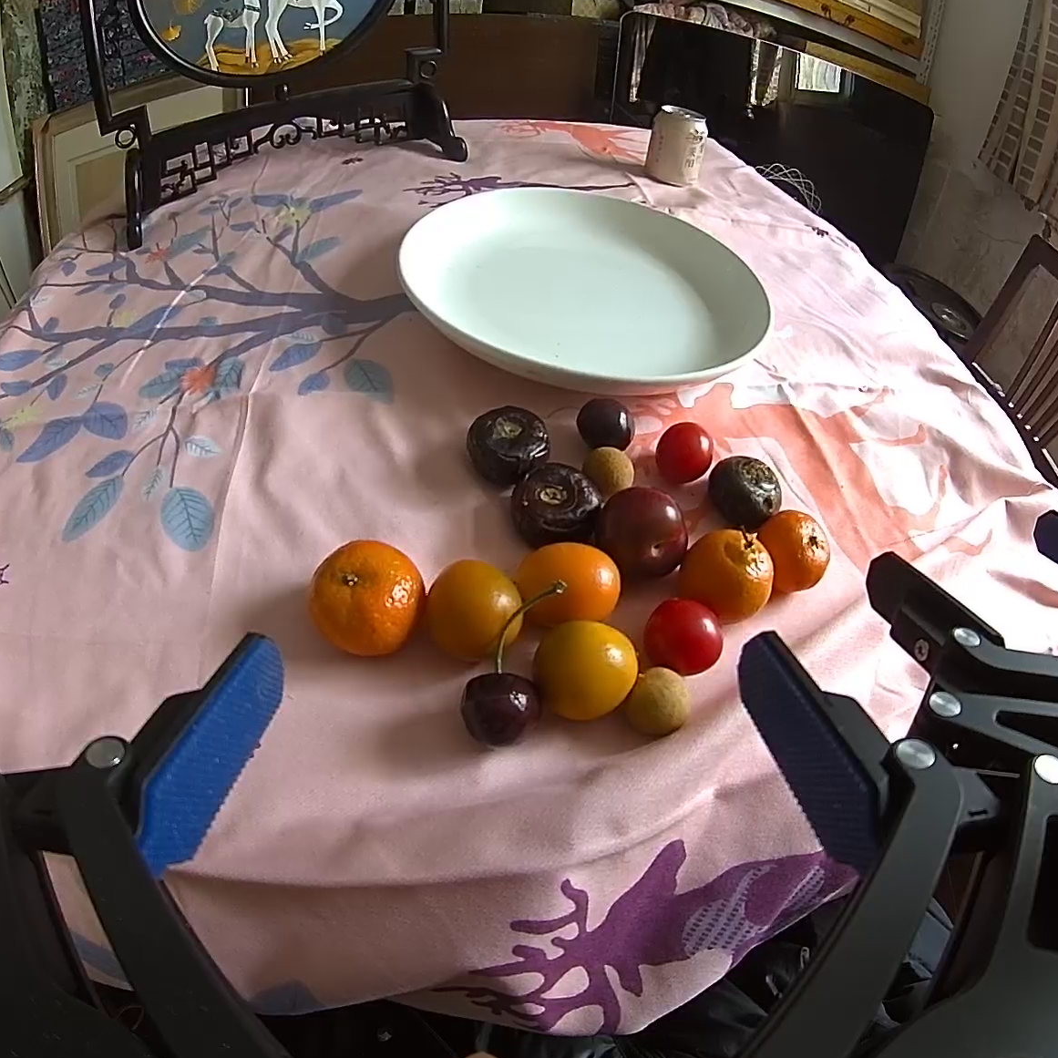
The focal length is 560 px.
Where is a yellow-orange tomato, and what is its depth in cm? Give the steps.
Position in the image: (588, 573)
Endpoints: (519, 588), (620, 577)
Size in the image = sqrt((620 - 519)^2 + (588 - 577)^2) = 102 px
Actual size: about 3.9 cm
Distance from the camera = focal length * actual size / size in the image = 560 * 3.9 / 102 = 21.4 cm
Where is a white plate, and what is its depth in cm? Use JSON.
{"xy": [572, 290], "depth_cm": 37.7}
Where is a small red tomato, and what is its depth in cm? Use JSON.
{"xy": [683, 635], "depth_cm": 19.7}
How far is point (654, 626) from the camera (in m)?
0.20
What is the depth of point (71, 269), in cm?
39.7
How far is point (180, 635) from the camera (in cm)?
20.0
